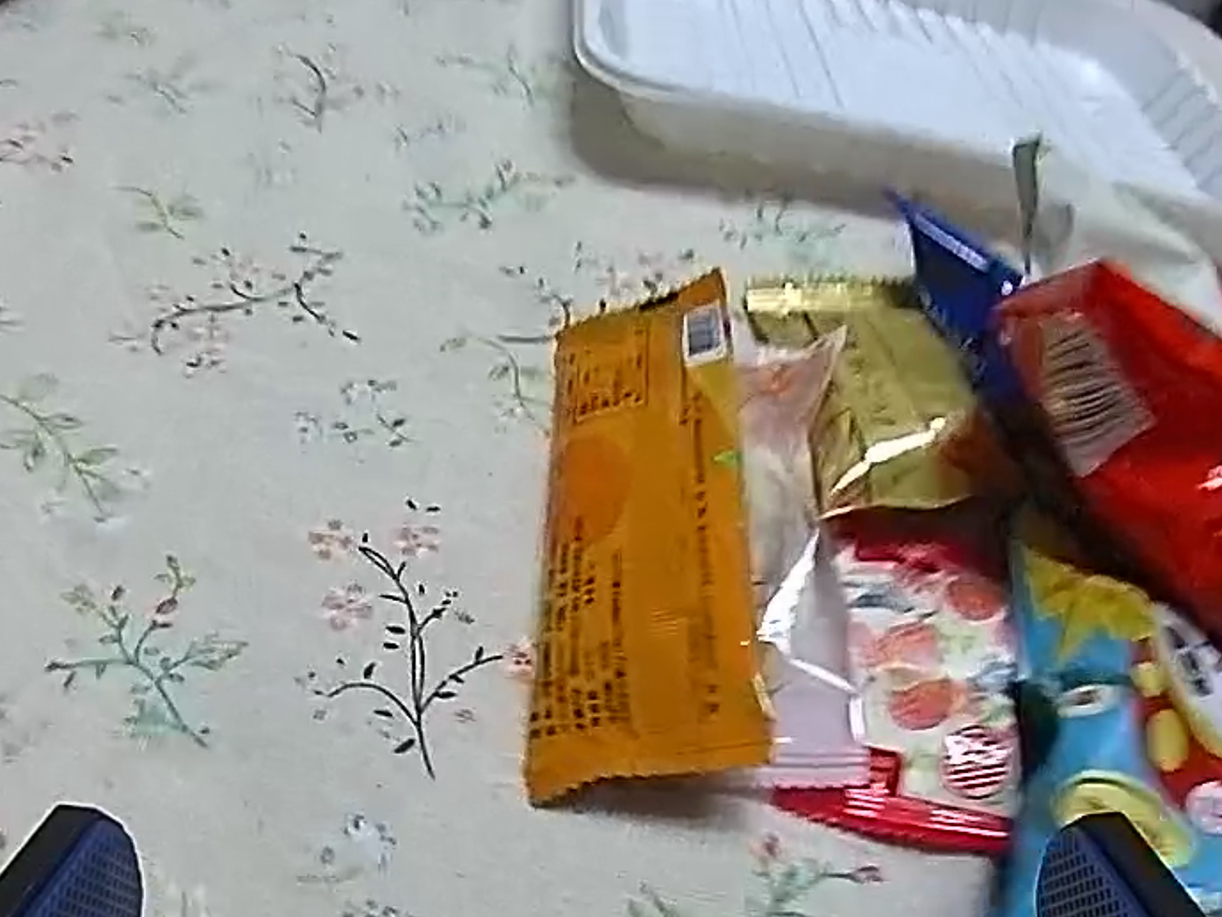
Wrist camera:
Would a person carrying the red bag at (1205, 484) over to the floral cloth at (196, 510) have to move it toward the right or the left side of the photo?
Left
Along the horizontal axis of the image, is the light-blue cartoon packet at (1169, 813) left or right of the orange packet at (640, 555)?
Right
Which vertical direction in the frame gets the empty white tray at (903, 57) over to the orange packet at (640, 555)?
Down
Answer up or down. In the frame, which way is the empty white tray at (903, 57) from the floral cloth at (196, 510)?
Up
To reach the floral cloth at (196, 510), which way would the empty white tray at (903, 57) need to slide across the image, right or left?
Left
